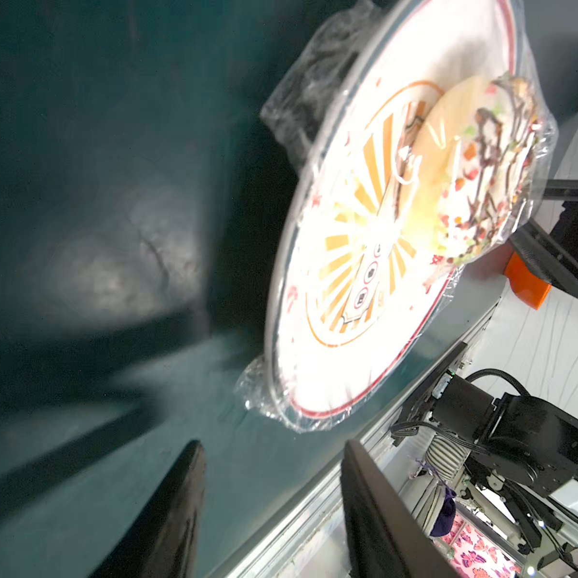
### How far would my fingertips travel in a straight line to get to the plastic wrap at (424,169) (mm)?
105 mm

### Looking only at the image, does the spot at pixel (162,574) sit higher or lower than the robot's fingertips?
lower

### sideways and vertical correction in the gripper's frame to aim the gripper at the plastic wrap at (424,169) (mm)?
right 53 mm / up 70 mm

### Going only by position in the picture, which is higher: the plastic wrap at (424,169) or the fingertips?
the plastic wrap at (424,169)

